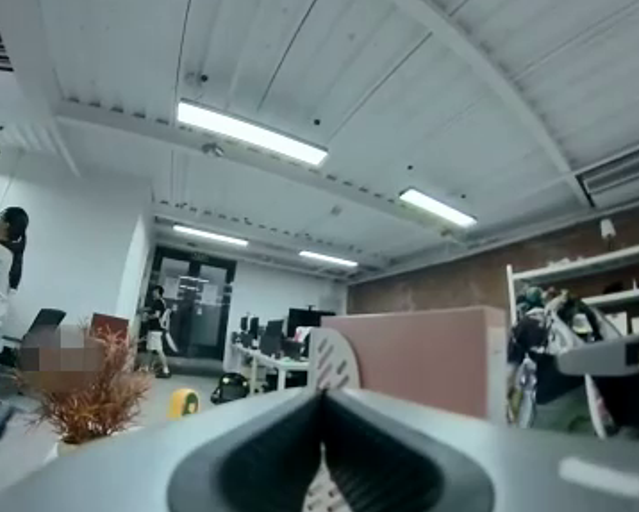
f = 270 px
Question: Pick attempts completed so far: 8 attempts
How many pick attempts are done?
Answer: 8 pick attempts have been completed so far.

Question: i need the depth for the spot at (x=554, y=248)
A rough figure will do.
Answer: 3.2 metres

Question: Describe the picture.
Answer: A wide, low view of an office with ceiling lights, a reddish-brown plant, desks with monitors, cluttered shelves and a couple of people, with gripper jaws in the foreground.

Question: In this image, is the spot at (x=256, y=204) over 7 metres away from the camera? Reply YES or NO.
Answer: NO

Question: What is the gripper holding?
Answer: Nothing clearly visible

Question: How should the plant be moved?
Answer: Lift it from its base and keep it upright so the thin leaves don't get crushed.

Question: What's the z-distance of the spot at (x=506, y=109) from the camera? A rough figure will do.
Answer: 1.9 metres

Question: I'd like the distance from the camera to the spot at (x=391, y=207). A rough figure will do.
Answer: 3.6 metres

